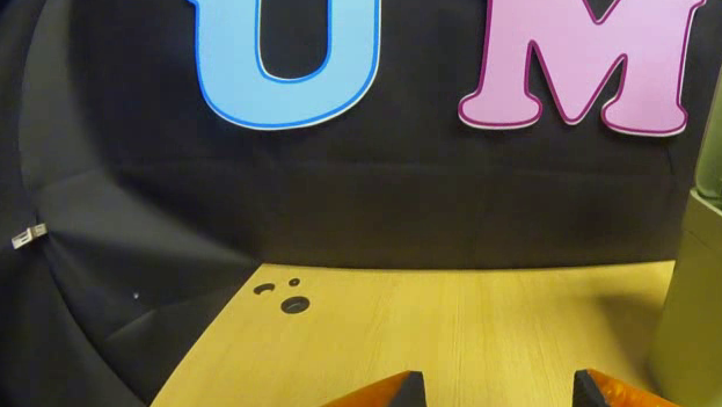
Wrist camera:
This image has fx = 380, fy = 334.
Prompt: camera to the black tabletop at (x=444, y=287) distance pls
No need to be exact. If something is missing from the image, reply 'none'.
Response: none

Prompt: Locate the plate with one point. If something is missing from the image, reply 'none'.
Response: none

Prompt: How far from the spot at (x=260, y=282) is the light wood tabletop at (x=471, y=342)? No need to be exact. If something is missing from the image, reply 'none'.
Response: Straight-line distance, the light wood tabletop at (x=471, y=342) to the spot at (x=260, y=282): 412 mm.

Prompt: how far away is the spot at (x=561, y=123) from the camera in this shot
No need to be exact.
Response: From the viewpoint of this photo, the spot at (x=561, y=123) is 440 mm away.

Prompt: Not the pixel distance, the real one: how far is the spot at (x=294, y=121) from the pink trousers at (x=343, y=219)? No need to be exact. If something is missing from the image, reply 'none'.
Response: none

